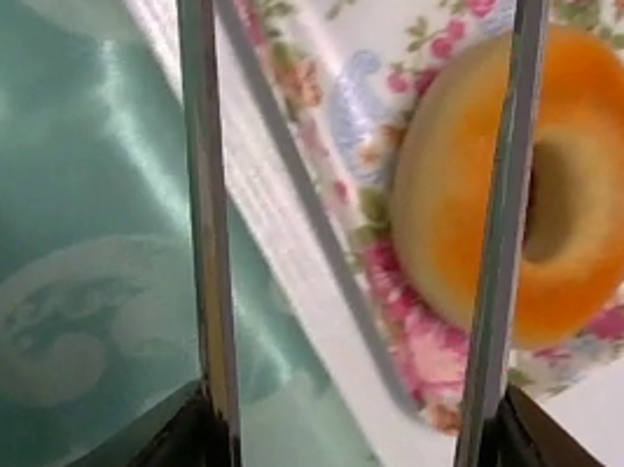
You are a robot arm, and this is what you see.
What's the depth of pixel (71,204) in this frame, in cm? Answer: 25.9
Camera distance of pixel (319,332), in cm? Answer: 28.8
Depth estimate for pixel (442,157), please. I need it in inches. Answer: 10.3
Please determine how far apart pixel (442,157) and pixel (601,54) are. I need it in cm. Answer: 5.9
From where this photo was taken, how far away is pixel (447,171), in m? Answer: 0.260
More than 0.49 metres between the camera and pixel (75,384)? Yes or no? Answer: no
